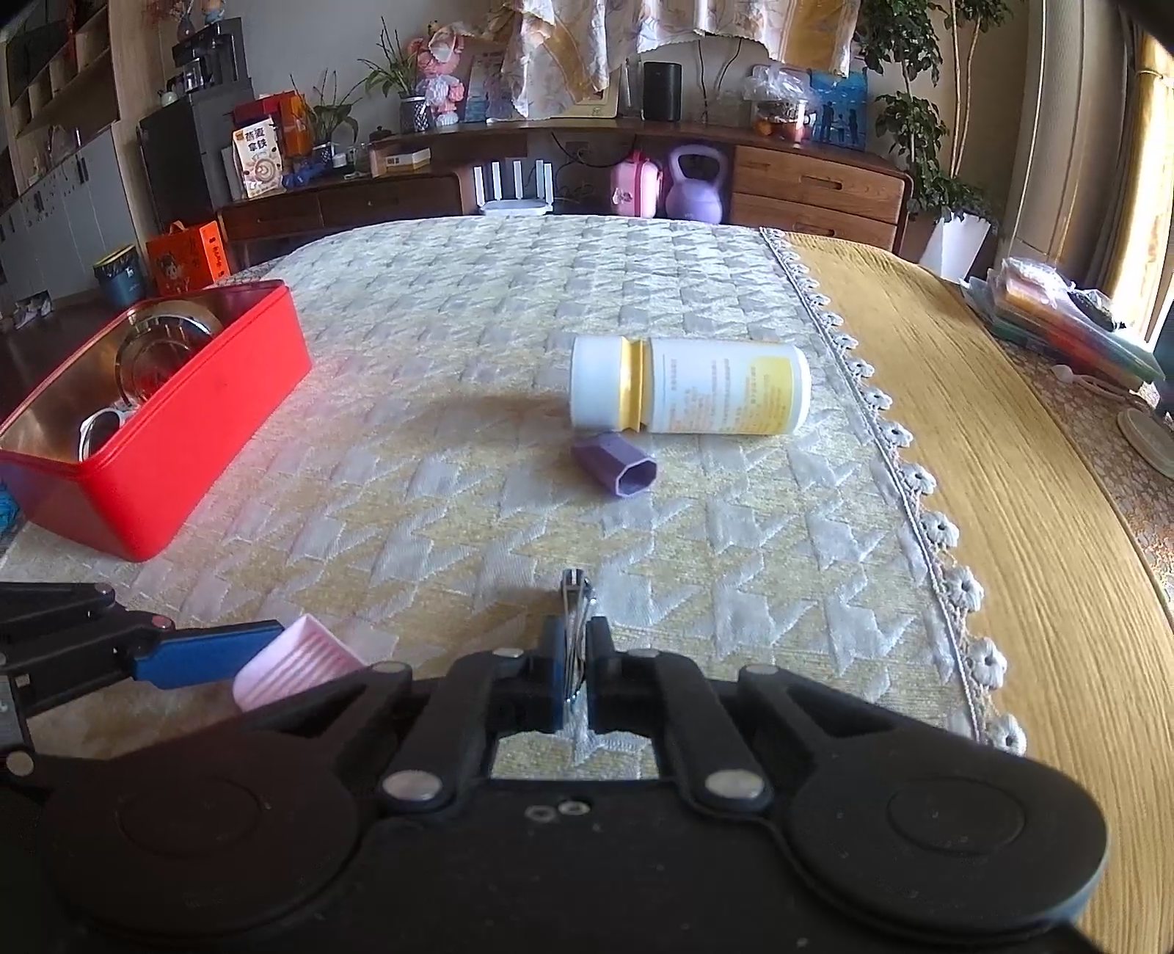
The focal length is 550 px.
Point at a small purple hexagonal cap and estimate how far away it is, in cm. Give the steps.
Position in the image: (617, 466)
Edge pixels: (590, 436), (643, 489)
Size in the image = √((643 − 590)² + (489 − 436)²) = 75 px
True size ≈ 3.3 cm
Distance from the camera = focal length × true size / size in the image = 550 × 3.3 / 75 = 24.2 cm
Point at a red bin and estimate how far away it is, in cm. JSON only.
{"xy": [158, 433], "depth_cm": 20.3}
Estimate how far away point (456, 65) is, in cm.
143.9
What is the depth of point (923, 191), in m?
1.12
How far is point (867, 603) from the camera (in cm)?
18.7
